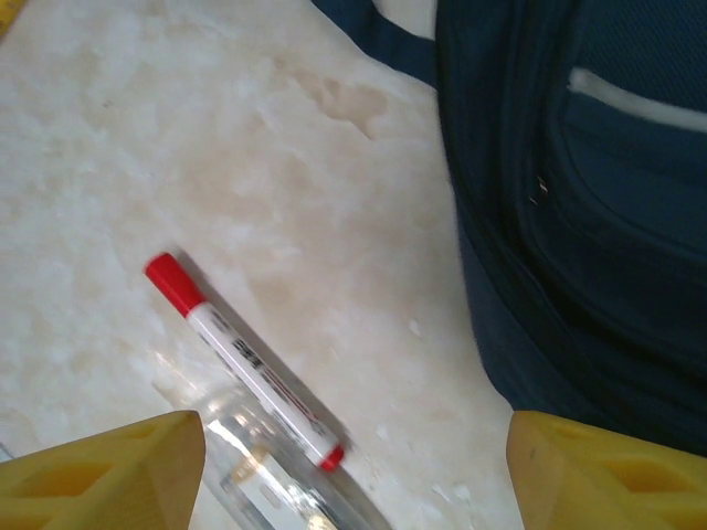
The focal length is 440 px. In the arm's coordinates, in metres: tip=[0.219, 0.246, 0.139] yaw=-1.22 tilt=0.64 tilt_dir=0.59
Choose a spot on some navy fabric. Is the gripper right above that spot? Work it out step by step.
Navy fabric: at (405, 52)
Going straight down, the gripper lands at: (397, 381)
Offset right in the picture ≈ 0.009 m
Offset up in the picture ≈ 0.178 m
Picture right, in the arm's axes = (cos(yaw), sin(yaw)) = (cos(-1.22), sin(-1.22)) = (0.344, -0.939)
Picture up, in the arm's axes = (-sin(yaw), cos(yaw)) = (0.939, 0.344)
Move = offset right * picture right + offset up * picture up = 0.009 * (0.344, -0.939) + 0.178 * (0.939, 0.344) = (0.170, 0.053) m
Goal = tip + move = (0.219, 0.246) + (0.170, 0.053) = (0.389, 0.299) m
Distance to move = sqrt(0.170^2 + 0.053^2) = 0.178 m
Lined up (within 0.02 m)? 0.178 >= 0.02, so no
